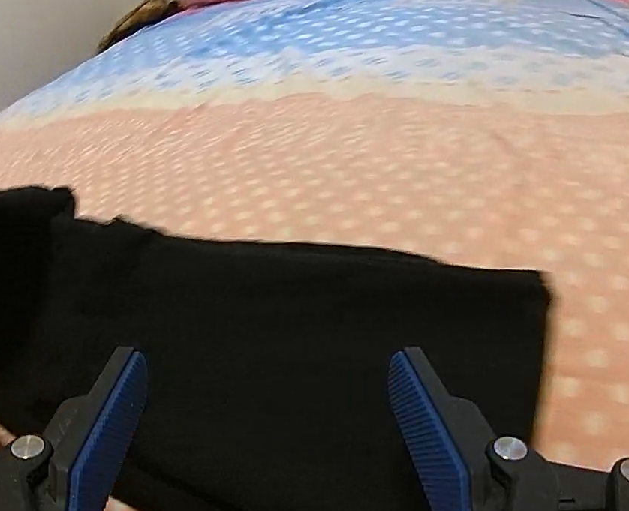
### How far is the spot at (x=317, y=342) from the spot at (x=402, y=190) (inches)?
5.0in

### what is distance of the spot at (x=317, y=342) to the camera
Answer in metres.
0.191m

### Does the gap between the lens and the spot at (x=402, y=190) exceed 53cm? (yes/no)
no

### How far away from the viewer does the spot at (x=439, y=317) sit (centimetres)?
18.6cm

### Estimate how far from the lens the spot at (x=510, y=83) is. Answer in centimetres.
44.7cm

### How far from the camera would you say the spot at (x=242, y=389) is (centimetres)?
18.4cm

